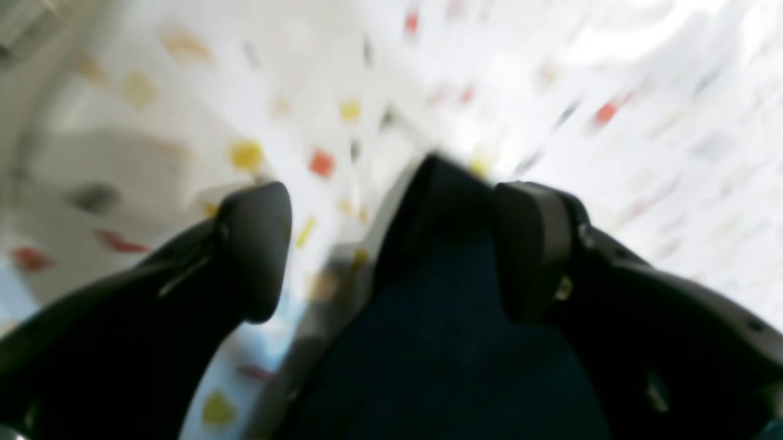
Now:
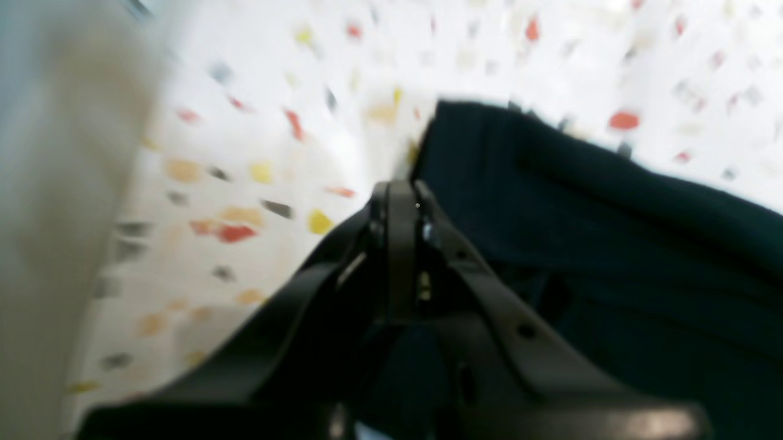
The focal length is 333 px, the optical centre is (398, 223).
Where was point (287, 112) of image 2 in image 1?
hidden
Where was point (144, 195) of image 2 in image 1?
out of view
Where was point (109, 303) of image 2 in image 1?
out of view
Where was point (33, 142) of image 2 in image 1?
out of view
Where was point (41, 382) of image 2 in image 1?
out of view
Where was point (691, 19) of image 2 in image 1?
[680, 241]
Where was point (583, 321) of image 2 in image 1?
out of view
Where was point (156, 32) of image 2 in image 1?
out of view
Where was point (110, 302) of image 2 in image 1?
out of view
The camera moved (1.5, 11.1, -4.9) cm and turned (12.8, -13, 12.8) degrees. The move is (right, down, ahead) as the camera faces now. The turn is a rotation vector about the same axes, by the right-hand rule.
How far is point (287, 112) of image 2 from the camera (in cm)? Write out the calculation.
In image 1: hidden, so can't triangulate
Depth by eye ~ 16.5 cm
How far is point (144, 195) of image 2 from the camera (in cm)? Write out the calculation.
In image 1: out of view, so can't triangulate
Depth by eye ~ 15.4 cm
